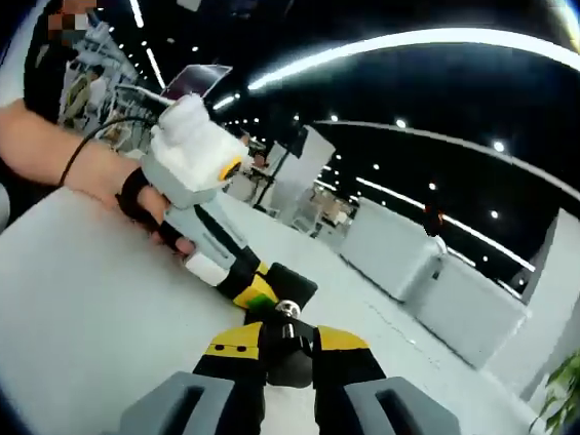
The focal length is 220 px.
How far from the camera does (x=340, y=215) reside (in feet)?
12.103

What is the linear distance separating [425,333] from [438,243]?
32.4cm

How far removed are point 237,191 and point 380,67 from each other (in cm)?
240.5

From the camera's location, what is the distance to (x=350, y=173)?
16.174ft

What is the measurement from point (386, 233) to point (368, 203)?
168 millimetres

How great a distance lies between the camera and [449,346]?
0.464m

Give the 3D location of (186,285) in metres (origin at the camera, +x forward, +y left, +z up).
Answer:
(0.161, 0.087, -0.057)

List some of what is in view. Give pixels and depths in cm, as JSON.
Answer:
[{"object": "clamp", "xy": [295, 280], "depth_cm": 18.8}]

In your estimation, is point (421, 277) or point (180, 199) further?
point (421, 277)

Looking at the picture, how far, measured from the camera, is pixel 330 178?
199.13 inches

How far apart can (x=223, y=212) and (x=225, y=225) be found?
14mm

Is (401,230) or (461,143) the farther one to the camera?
(461,143)

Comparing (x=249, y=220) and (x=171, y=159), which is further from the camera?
(x=249, y=220)

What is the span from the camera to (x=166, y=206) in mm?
138

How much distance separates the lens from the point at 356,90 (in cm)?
287.1

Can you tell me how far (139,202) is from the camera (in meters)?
0.133

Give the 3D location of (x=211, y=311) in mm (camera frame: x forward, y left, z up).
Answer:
(153, 62, -74)

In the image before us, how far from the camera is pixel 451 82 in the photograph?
1.608 m
